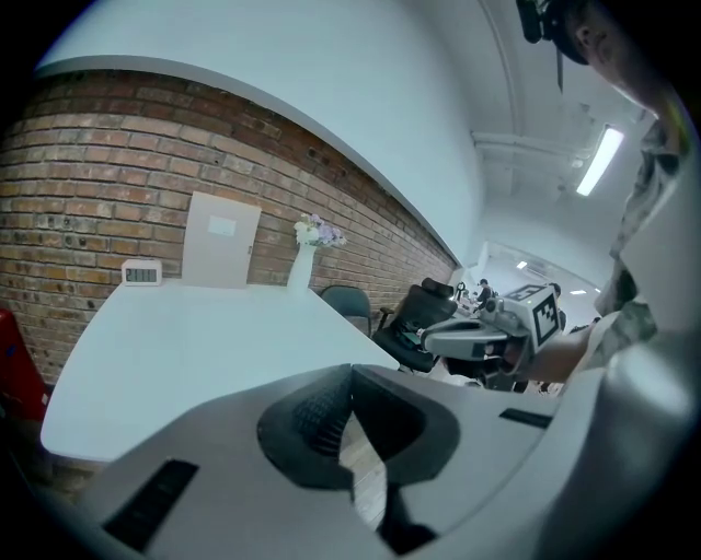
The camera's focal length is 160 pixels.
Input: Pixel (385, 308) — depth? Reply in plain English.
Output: Pixel (385, 308) sits about 1.41 m away.
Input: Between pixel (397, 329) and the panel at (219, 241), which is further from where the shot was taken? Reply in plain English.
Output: pixel (397, 329)
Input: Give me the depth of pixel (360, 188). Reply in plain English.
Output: Its depth is about 0.88 m.
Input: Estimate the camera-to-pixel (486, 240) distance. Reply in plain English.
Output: That's 2.56 m.
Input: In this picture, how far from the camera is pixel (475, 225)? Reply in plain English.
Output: Close to 2.45 m.
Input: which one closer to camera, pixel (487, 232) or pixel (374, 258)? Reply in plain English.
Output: It's pixel (374, 258).
